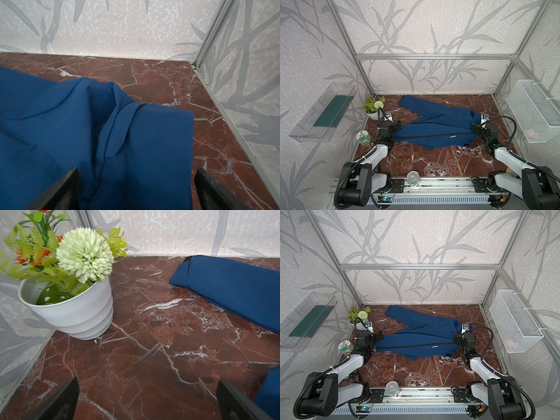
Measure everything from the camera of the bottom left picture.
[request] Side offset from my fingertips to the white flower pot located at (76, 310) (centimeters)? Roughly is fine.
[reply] left by 10 cm
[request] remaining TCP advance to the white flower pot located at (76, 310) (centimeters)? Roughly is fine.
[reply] 11 cm
